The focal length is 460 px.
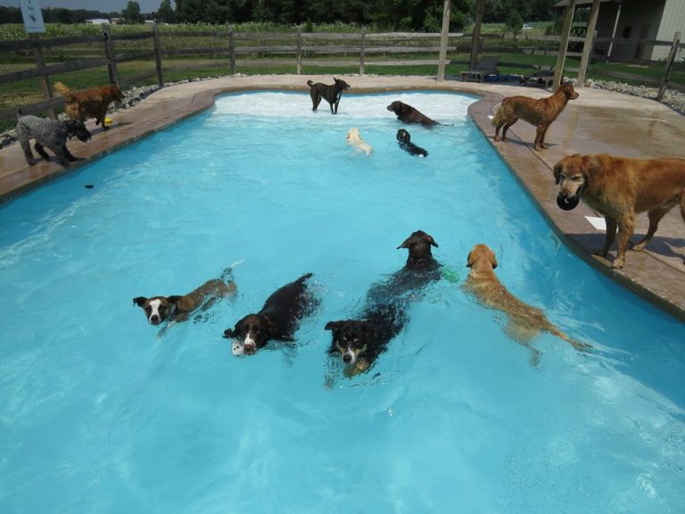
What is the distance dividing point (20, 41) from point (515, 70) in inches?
841

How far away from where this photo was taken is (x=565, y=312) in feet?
17.4

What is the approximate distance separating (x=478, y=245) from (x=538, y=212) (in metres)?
2.09

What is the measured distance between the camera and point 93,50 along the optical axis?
21375mm

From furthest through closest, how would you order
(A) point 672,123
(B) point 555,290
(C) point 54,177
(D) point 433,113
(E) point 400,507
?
(D) point 433,113, (A) point 672,123, (C) point 54,177, (B) point 555,290, (E) point 400,507

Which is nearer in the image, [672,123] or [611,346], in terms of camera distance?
[611,346]

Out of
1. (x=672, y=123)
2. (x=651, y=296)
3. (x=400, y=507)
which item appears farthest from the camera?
(x=672, y=123)

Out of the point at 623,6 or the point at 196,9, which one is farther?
the point at 196,9

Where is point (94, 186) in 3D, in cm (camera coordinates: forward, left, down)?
(864, 472, -135)

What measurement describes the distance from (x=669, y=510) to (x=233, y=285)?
4.68 metres

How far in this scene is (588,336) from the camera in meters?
4.92

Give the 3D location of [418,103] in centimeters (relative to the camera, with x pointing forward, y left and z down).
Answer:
(1600, -268, -538)

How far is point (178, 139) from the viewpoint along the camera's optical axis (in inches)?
452

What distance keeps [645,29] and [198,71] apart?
2793cm

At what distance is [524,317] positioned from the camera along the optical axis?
14.7ft

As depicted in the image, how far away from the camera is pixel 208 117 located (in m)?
13.5

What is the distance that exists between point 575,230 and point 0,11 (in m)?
90.4

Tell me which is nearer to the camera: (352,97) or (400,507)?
(400,507)

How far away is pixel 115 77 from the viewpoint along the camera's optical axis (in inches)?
528

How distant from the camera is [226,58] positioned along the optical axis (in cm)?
2544

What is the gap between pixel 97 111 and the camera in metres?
10.3

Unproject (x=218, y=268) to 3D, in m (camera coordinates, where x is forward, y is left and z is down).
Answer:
(6.66, 1.81, 0.16)

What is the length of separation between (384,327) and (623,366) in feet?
7.80
